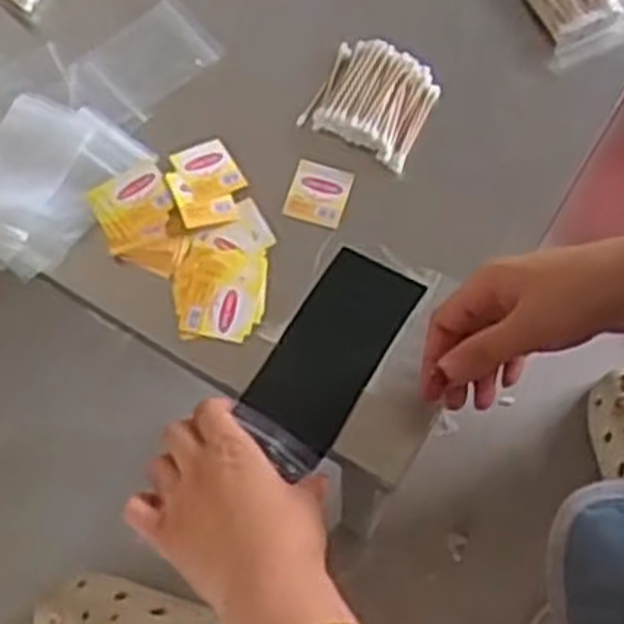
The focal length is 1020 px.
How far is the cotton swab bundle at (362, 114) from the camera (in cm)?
71.3
